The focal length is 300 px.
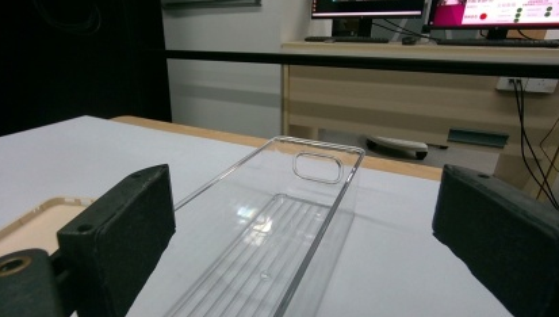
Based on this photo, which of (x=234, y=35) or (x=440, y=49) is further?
(x=234, y=35)

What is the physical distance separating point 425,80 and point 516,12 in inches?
20.86

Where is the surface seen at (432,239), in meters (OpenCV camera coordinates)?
(0.143, 0.075, 0.275)

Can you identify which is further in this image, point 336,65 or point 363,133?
point 363,133

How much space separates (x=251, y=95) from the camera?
5.414 ft

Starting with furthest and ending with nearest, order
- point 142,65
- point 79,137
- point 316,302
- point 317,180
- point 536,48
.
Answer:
point 142,65 → point 536,48 → point 79,137 → point 317,180 → point 316,302

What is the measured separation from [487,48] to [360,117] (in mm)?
565

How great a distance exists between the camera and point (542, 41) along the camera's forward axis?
3.904ft

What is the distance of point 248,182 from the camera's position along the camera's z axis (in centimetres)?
28.4

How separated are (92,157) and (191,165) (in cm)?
16.5

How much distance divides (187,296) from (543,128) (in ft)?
4.788

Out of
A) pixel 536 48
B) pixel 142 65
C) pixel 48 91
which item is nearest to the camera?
pixel 536 48

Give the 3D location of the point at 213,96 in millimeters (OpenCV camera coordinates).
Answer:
(-398, -370, 1763)

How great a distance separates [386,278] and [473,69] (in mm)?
943

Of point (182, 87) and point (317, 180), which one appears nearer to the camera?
point (317, 180)

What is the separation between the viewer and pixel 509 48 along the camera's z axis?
1122mm

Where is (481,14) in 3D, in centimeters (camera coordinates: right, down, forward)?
(95.3, -68.2, 138.6)

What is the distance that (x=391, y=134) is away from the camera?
56.29 inches

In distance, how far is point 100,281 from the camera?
0.060m

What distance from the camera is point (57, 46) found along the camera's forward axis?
131.9 cm

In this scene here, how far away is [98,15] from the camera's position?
142.5cm

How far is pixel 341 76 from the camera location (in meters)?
1.418

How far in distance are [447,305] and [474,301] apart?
0.071 ft
